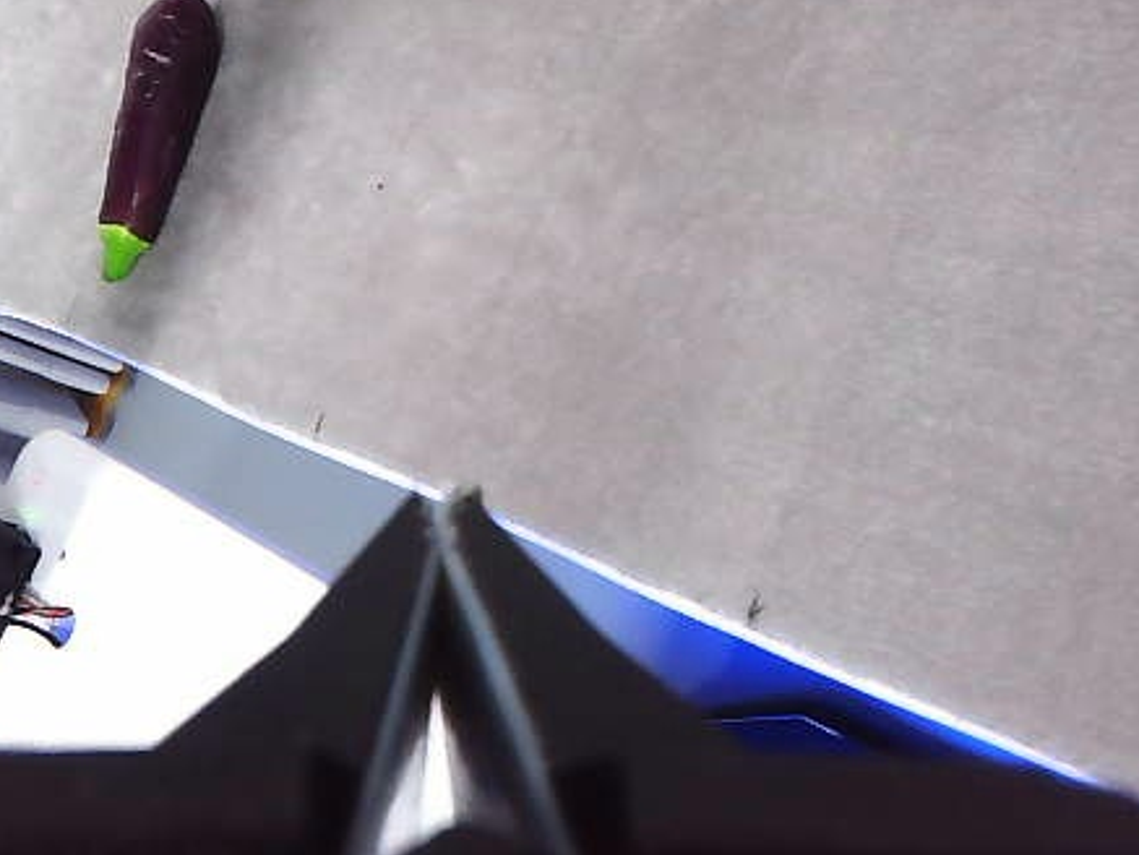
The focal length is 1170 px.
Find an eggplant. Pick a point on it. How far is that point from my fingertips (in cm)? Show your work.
Where the fingertips would meet: pixel (449, 520), depth ≈ 13.4 cm
Eggplant: pixel (178, 35), depth ≈ 65.5 cm
Ahead = object depth - fingertip depth = 65.5 - 13.4 = 52.1 cm
Right of the fingertips ≈ -15.2 cm
Down from the fingertips ≈ -17.0 cm
Distance = sqrt(ahead^2 + right^2 + down^2) = sqrt(52.1^2 + (-15.2)^2 + (-17.0)^2) = 56.9 cm
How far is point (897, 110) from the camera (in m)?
0.416
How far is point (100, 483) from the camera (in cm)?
61.4
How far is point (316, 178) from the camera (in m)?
0.593
